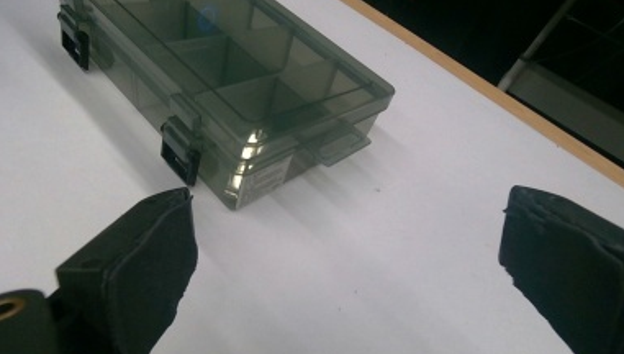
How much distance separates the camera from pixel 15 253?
0.15 metres

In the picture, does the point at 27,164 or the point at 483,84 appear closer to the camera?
the point at 27,164

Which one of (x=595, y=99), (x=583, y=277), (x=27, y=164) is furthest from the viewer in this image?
(x=595, y=99)

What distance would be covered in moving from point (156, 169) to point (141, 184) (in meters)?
0.01

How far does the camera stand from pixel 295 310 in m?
0.17

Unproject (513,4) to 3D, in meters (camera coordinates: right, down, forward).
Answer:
(0.835, -0.716, 1.459)

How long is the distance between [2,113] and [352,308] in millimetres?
213

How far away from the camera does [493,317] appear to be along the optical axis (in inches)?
7.70

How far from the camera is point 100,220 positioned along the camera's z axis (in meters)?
0.17

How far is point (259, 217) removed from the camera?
19.7 centimetres

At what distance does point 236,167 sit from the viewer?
164 mm

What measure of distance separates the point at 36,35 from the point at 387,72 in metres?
0.29

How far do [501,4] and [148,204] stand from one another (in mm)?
1772

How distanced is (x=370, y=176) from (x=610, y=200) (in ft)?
0.79

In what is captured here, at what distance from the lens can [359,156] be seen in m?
0.26

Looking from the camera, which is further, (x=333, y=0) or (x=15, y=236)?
(x=333, y=0)

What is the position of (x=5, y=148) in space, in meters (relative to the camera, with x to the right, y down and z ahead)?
(-0.154, -0.014, 0.181)

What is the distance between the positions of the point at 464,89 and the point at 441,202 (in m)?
0.19

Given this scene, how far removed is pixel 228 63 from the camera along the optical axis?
9.67 inches

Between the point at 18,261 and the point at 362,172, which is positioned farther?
the point at 362,172

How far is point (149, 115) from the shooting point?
0.21 m

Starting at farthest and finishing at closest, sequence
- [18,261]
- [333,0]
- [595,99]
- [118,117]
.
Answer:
[595,99]
[333,0]
[118,117]
[18,261]

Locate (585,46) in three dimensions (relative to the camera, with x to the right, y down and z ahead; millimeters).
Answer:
(1075, -512, 1378)
